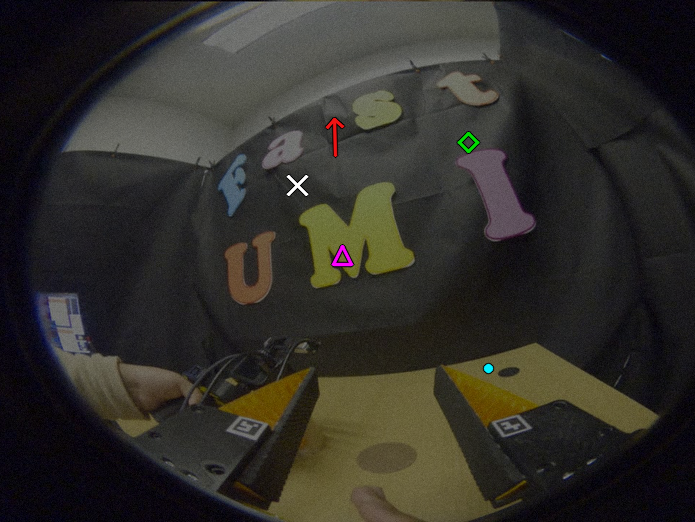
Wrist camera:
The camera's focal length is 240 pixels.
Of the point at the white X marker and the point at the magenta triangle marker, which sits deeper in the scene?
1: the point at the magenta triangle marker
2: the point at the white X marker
2
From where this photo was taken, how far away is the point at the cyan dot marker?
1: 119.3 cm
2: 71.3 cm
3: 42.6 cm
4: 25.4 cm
3
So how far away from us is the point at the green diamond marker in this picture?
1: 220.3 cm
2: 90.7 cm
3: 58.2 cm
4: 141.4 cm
3
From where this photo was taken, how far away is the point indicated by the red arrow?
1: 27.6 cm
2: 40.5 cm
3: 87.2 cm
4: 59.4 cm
3
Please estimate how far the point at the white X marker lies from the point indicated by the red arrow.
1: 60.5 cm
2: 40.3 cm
2
